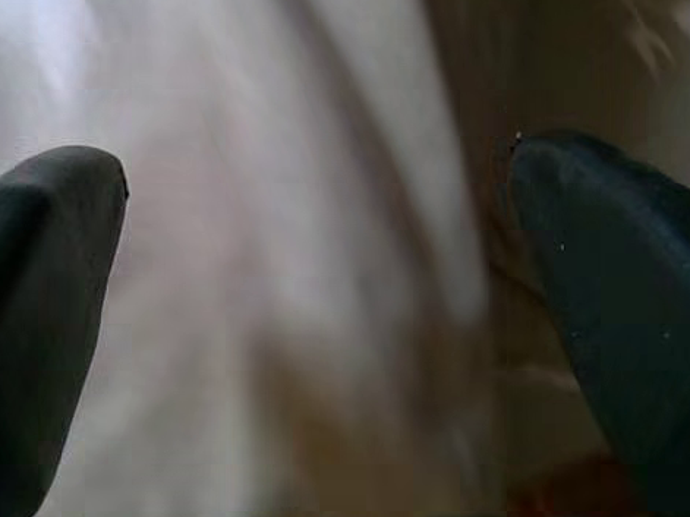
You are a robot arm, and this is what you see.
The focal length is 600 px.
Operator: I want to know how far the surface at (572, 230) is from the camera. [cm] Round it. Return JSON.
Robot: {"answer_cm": 8}
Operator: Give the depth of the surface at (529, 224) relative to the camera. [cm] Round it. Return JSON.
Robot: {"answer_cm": 10}
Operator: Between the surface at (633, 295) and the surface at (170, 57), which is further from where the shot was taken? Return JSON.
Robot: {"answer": "surface at (170, 57)"}
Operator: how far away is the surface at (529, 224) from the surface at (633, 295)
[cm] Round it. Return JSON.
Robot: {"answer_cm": 3}
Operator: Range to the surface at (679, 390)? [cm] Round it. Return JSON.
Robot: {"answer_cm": 7}
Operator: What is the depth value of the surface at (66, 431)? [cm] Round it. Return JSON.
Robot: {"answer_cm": 8}
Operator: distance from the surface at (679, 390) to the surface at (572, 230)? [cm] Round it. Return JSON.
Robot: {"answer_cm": 3}
